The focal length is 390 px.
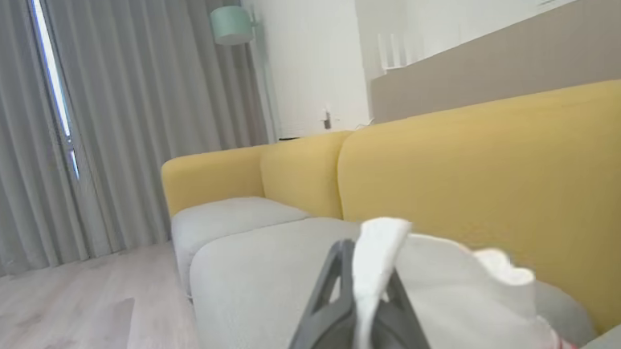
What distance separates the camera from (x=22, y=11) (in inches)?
119.65

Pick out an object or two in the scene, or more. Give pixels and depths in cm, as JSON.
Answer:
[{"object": "yellow backrest", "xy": [533, 180], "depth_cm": 69.9}]

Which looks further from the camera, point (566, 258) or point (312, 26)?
point (312, 26)

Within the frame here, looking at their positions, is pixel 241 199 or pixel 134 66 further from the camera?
pixel 134 66

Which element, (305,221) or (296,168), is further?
(296,168)

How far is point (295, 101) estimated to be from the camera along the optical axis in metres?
2.754

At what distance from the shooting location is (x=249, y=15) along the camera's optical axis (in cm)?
309.2

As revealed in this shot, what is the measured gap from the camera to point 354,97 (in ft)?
6.434

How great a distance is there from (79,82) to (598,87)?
11.070 feet

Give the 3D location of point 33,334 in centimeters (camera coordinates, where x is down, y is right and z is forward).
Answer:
(69.1, -119.2, 171.6)

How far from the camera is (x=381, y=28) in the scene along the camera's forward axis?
1.852 m

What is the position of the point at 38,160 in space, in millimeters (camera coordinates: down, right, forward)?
(-91, -1971, 3059)

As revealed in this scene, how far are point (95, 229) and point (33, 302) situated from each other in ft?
3.345

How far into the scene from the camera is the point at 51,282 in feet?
8.491

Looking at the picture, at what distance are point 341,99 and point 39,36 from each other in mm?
2387

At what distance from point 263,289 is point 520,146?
0.583m

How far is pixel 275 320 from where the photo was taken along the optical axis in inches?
25.28

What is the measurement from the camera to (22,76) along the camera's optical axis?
3037 mm
